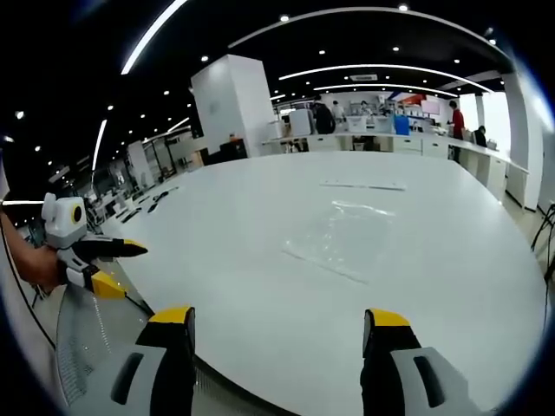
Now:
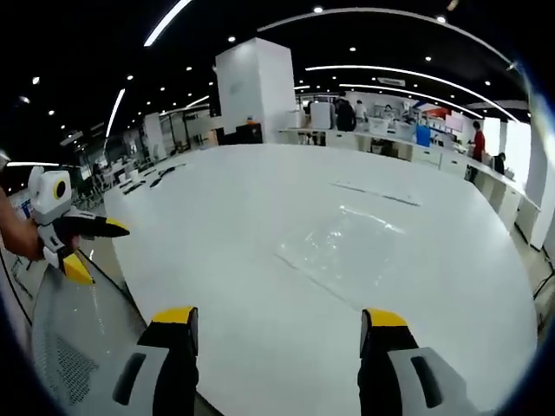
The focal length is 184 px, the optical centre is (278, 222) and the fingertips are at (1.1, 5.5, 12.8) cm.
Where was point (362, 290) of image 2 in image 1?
[365, 269]
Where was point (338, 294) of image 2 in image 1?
[343, 273]
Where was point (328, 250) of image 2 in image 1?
[327, 241]
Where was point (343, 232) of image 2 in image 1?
[339, 224]
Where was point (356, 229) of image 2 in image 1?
[350, 219]
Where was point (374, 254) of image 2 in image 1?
[369, 237]
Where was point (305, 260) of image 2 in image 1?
[309, 251]
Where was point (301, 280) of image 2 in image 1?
[308, 268]
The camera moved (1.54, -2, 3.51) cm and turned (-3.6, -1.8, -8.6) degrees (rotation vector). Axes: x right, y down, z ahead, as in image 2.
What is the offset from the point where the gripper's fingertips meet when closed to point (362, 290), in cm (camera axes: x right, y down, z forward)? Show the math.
Same point in image 1: (365, 269)
Lens distortion: too large to triangulate
Depth ~ 22.5 cm
Right of the camera ~ 11.8 cm
Down from the camera ~ 9.5 cm
From the fingertips = (right, down, depth) - fingertips = (11.8, 9.5, 22.5) - (1.1, 5.5, 12.8) = (10.7, 4.0, 9.7) cm
Would the fingertips close on that exact spot? no
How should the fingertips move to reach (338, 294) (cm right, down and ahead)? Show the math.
Same point in image 1: (343, 273)
Lens distortion: too large to triangulate
Depth ~ 22.6 cm
Right of the camera ~ 8.1 cm
Down from the camera ~ 9.7 cm
From the fingertips = (right, down, depth) - fingertips = (8.1, 9.7, 22.6) - (1.1, 5.5, 12.8) = (7.0, 4.2, 9.8) cm
Would the fingertips close on that exact spot? no
